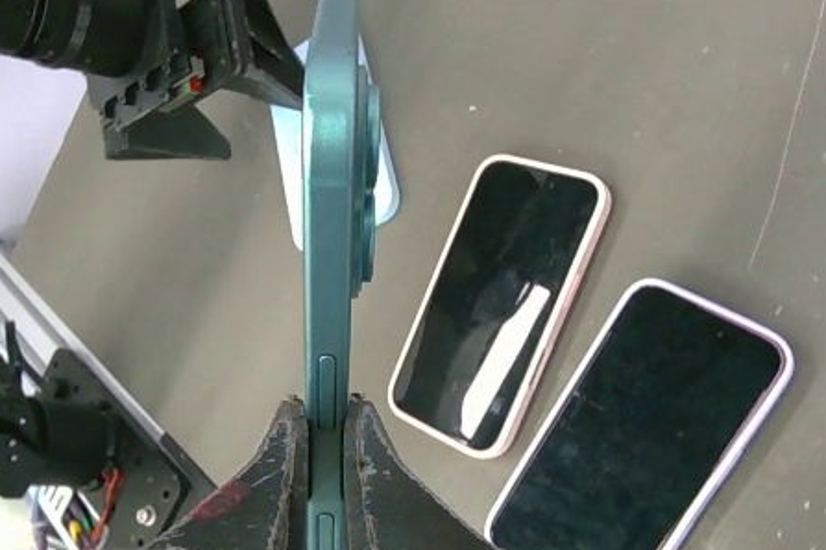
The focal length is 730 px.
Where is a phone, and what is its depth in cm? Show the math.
Pixel: (666, 403)
Edges: (561, 394), (717, 490)
Span in pixels = sqrt((717 - 561)^2 + (490 - 394)^2) = 183 px
True span ≈ 7.6 cm
Depth = focal length * true span / span in pixels = 730 * 7.6 / 183 = 30.3 cm
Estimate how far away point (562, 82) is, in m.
0.39
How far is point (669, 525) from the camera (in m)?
0.30
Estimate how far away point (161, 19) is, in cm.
35.2
